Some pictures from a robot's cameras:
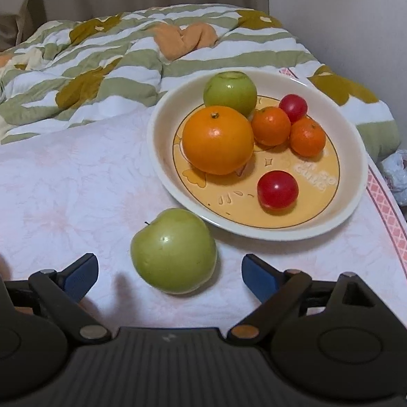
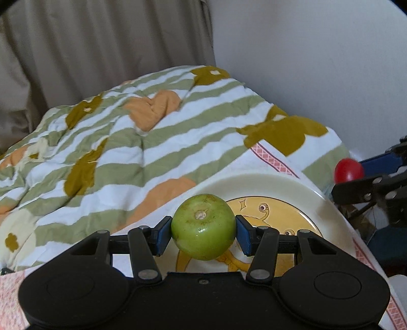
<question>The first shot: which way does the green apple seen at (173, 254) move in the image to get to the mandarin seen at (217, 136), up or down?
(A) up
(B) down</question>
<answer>A</answer>
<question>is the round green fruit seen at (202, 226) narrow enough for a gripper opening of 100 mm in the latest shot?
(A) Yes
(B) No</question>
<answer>A</answer>
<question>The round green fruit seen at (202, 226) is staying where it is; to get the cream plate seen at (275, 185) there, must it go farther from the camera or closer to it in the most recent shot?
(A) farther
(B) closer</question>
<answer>B</answer>
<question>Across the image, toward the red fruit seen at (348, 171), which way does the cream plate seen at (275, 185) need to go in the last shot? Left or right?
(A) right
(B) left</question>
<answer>A</answer>
